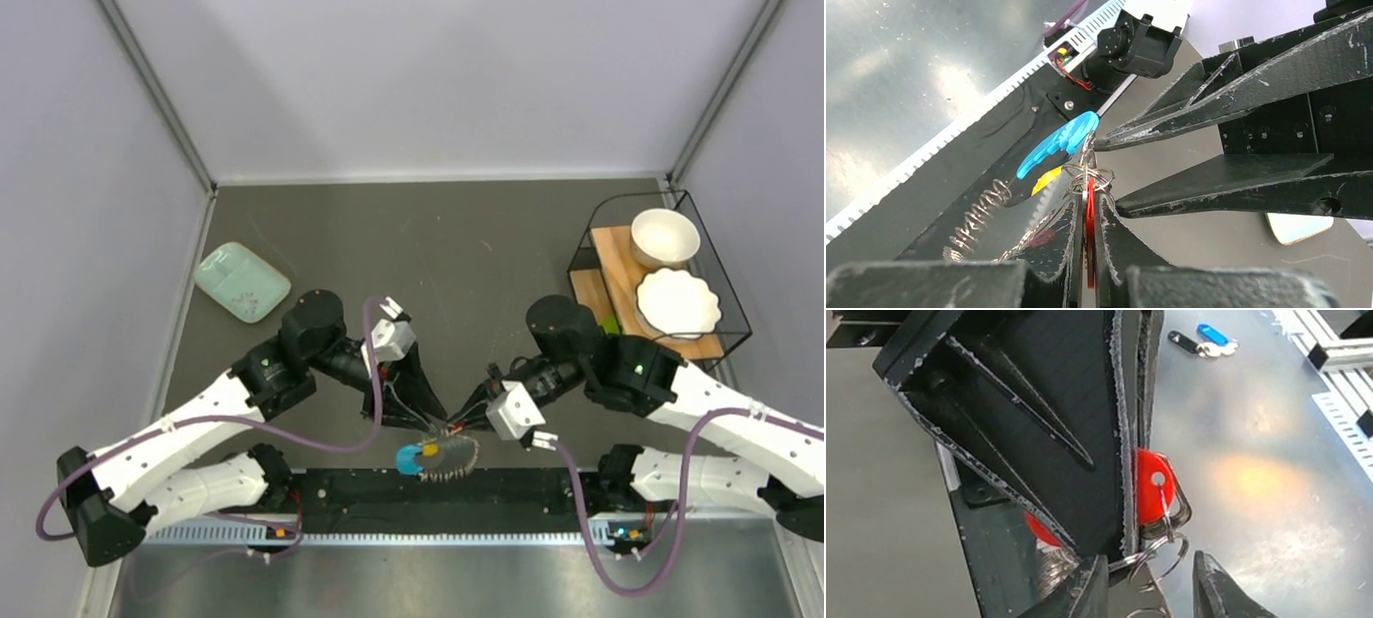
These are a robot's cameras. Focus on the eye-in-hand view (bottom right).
forward reach from the jaw tips to the red key at (1151, 485) ... 1.7 cm
the red key at (1151, 485) lateral offset from the jaws ... Right 0.1 cm
